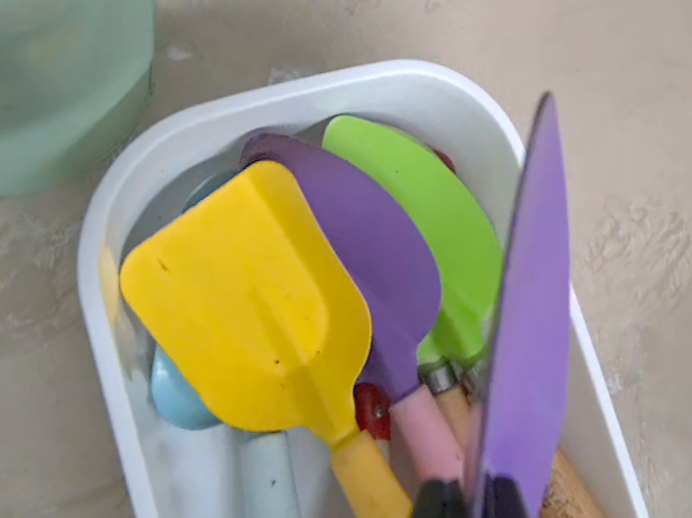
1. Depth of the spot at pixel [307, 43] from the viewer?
30.7 cm.
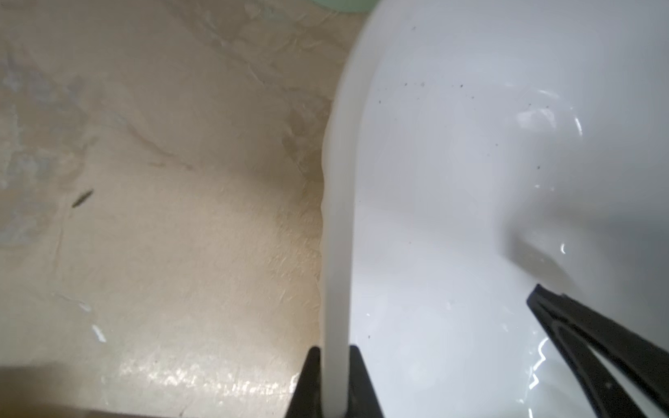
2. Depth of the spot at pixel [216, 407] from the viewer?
15.3 cm.
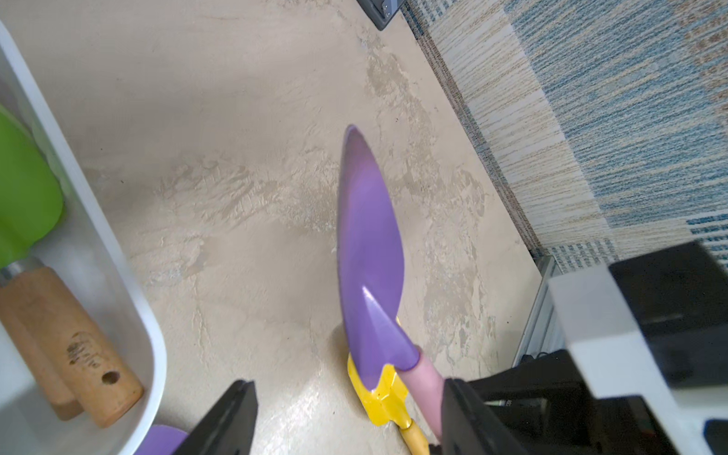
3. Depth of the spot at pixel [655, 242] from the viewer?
49.2 cm.
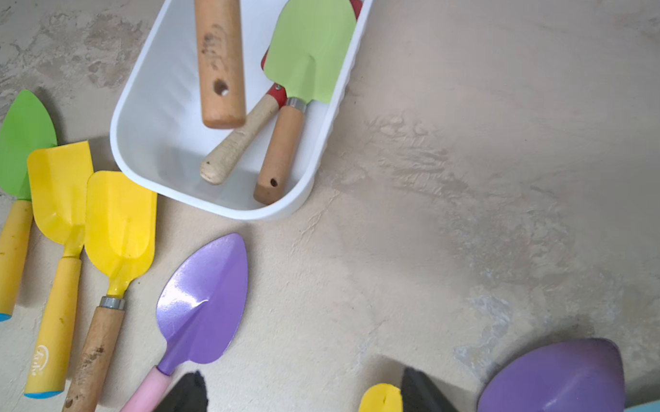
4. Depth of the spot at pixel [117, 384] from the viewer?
25.6 cm.
